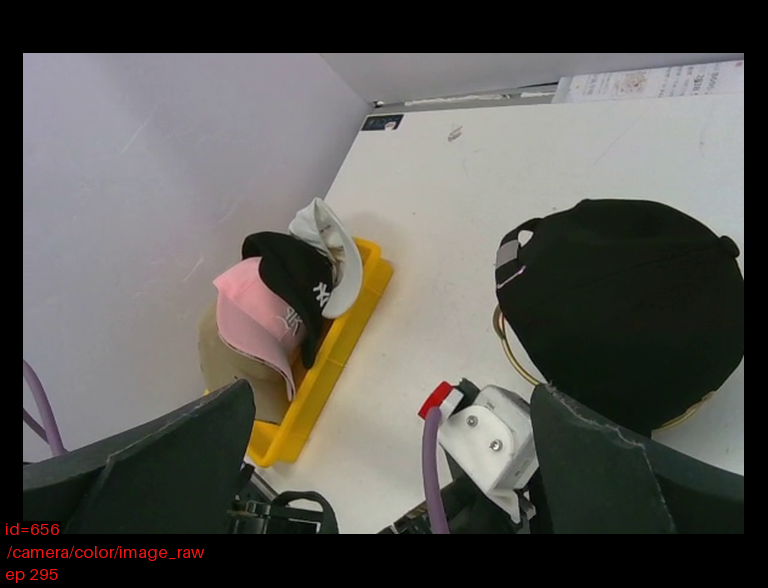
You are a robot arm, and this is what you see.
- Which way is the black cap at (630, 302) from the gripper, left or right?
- Right
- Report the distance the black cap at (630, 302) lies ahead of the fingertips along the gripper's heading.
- 0.120 m
